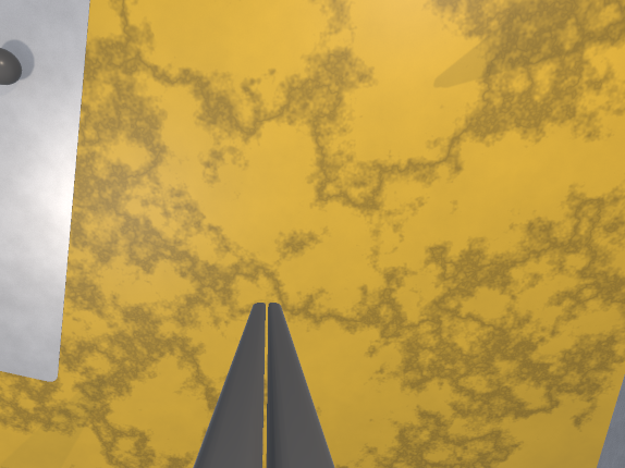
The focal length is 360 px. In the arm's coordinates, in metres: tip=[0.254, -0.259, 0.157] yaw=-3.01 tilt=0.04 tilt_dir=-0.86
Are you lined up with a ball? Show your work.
Ball: at (0, 65)
Spot straight below the gripper: (274, 177)
Gap right in the picture ≈ -0.206 m
Gap up in the picture ≈ 0.087 m
Picture right, in the arm's axes = (cos(yaw), sin(yaw)) = (cos(-3.01), sin(-3.01)) = (-0.991, -0.131)
Picture up, in the arm's axes = (-sin(yaw), cos(yaw)) = (0.131, -0.991)
Move = gap right · picture right + gap up · picture up = -0.206 · (-0.991, -0.131) + 0.087 · (0.131, -0.991) = (0.216, -0.059) m
Goal = tip + move = (0.254, -0.259) + (0.216, -0.059) = (0.470, -0.318) m
Distance to move = √(0.216² + (-0.059)²) = 0.224 m
Lined up (within 0.02 m)? 0.224 ≥ 0.02, so no
